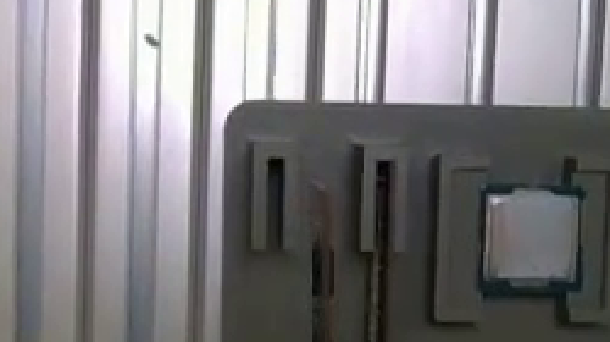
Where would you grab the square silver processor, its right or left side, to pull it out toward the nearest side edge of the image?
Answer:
Right
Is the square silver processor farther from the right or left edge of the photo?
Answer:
Left
